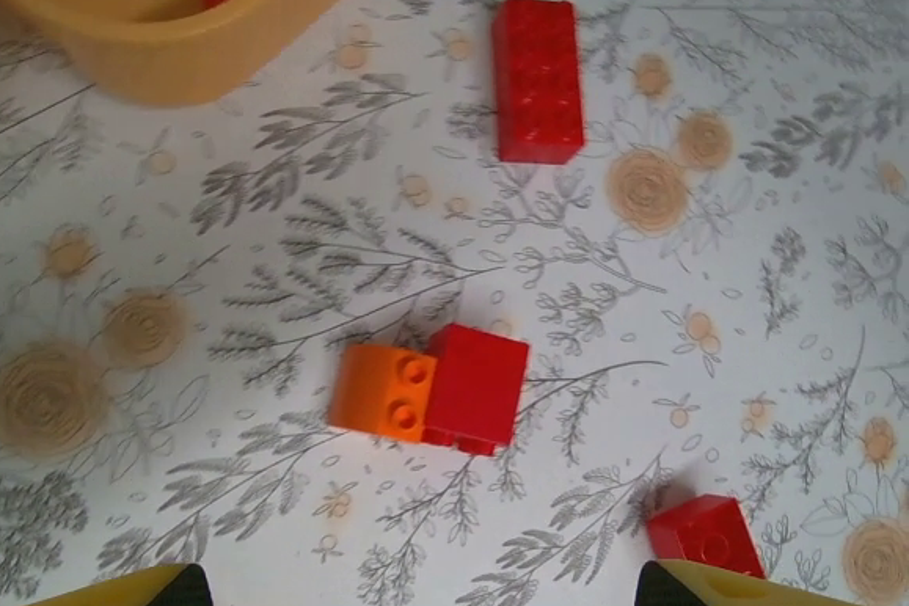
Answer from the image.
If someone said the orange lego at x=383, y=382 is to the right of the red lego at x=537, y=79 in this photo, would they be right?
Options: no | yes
no
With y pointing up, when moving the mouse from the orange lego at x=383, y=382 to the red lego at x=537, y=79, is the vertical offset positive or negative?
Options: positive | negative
positive
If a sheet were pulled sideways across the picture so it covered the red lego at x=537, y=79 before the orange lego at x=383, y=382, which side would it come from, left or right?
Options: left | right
right
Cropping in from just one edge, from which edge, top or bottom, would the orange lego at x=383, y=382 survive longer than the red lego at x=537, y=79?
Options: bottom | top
top
